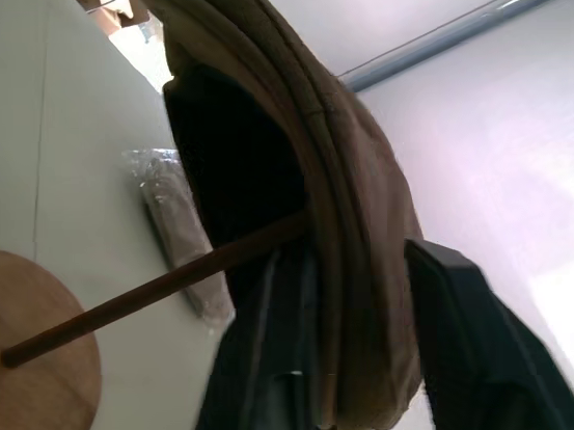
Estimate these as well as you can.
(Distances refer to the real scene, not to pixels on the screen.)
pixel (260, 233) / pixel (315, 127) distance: 51 mm
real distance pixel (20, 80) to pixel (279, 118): 434 mm
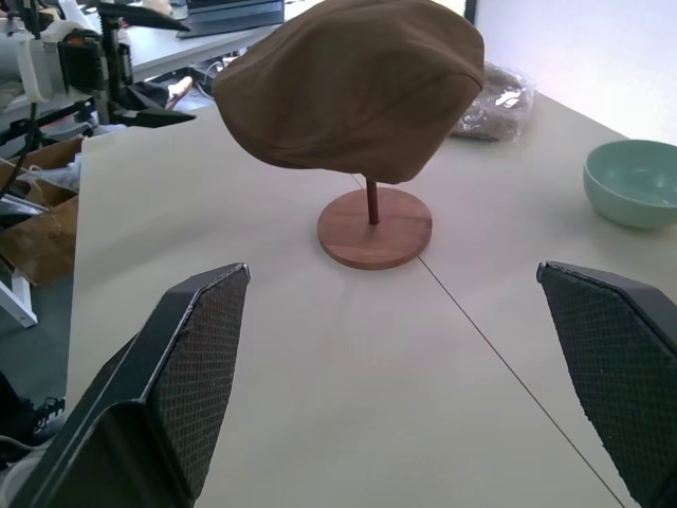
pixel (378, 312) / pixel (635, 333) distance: 369 mm
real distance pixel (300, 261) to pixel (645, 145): 455 mm
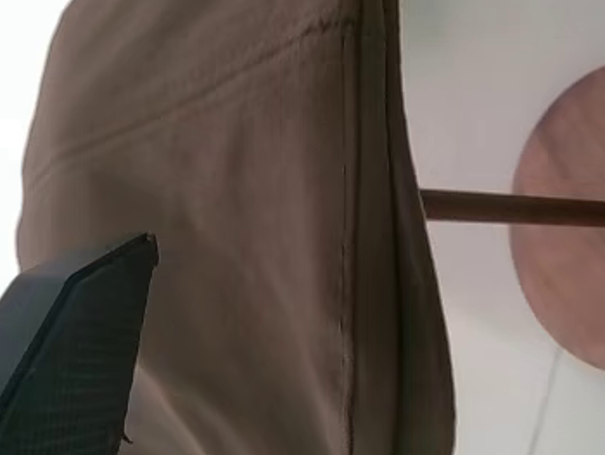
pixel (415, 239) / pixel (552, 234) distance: 246 mm
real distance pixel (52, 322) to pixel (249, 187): 68 mm
